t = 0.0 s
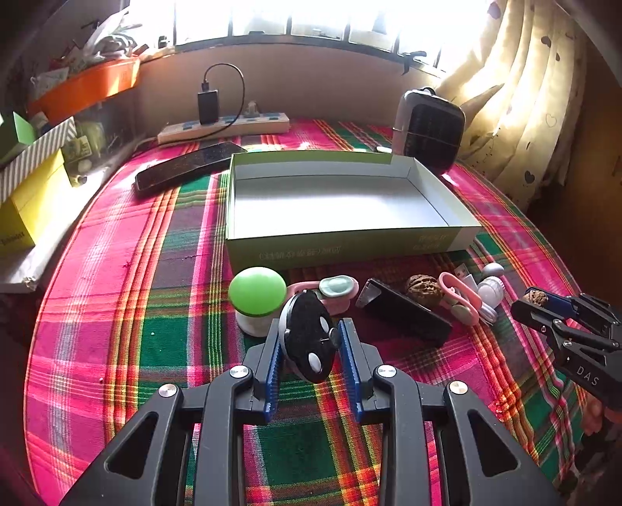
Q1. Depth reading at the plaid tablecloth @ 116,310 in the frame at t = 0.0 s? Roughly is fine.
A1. ~5 inches

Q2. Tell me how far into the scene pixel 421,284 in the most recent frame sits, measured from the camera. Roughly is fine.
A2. ~6 inches

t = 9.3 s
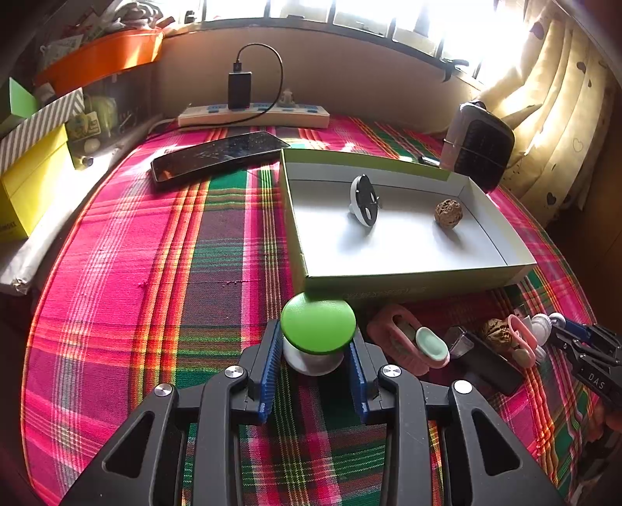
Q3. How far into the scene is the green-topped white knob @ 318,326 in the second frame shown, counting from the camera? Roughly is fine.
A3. ~4 inches

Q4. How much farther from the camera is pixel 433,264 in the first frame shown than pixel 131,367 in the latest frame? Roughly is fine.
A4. 4 inches

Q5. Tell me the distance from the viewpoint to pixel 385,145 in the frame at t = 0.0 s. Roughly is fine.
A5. ~17 inches

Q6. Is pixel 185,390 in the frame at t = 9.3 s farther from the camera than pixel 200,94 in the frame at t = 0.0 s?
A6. No

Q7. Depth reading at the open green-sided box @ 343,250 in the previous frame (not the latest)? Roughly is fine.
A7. ~7 inches

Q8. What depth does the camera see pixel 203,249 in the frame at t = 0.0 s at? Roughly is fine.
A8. ~7 inches

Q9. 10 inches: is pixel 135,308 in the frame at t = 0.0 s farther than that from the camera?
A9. No

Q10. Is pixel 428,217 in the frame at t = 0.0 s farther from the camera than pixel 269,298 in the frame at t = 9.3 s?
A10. Yes

